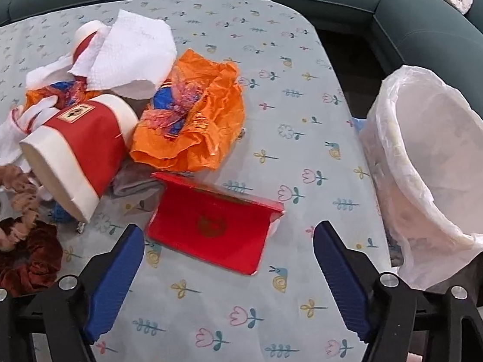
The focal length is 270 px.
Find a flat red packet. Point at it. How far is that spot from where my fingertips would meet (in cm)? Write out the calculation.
Where the fingertips would meet: at (233, 233), depth: about 12.9 cm
Flat red packet: at (212, 227), depth: about 20.3 cm
Forward = object depth - fingertip depth = 20.3 - 12.9 = 7.4 cm
Right of the fingertips: about -1.5 cm
Down from the fingertips: about 1.6 cm
Total distance = sqrt(forward^2 + right^2 + down^2) = sqrt(7.4^2 + (-1.5)^2 + 1.6^2) = 7.7 cm
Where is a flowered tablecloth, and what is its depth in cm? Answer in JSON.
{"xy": [273, 300], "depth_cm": 17.7}
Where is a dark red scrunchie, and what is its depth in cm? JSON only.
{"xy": [26, 262], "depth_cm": 15.6}
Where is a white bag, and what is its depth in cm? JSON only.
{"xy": [440, 171], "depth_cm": 36.1}
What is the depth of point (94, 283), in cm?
6.8
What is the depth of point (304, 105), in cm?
28.2
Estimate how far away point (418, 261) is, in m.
0.233
